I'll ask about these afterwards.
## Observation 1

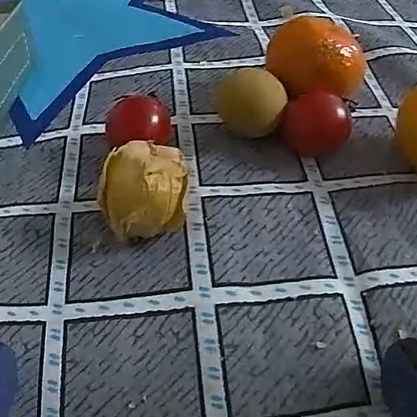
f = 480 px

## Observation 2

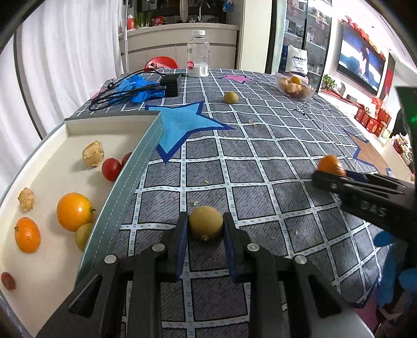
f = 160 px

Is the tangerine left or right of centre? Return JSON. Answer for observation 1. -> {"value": "right"}
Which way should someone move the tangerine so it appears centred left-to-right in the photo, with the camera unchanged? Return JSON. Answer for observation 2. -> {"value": "right"}
